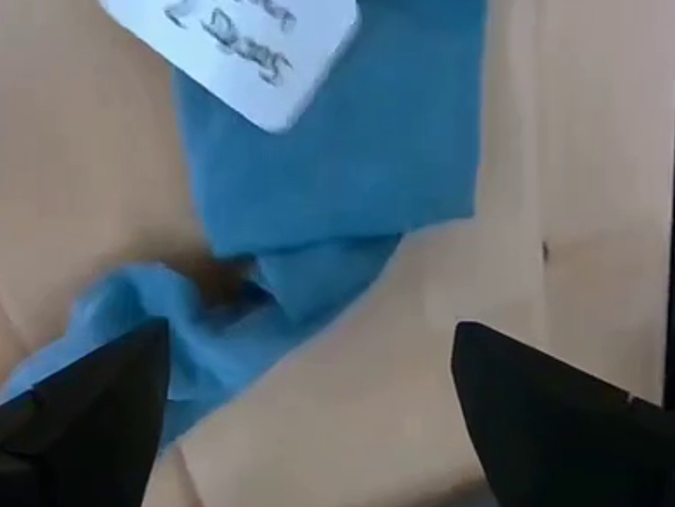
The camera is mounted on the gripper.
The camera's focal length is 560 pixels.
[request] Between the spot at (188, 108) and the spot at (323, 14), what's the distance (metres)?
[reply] ~0.039 m
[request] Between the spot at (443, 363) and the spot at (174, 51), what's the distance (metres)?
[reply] ~0.152 m
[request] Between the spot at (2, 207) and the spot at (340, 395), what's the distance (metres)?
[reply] ~0.129 m
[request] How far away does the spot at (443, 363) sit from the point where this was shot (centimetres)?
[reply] The camera is 22.2 cm from the spot at (443, 363).
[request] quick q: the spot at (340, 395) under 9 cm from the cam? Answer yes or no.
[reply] No
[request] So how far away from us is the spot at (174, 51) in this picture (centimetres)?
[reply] I'd estimate 12.5 cm.
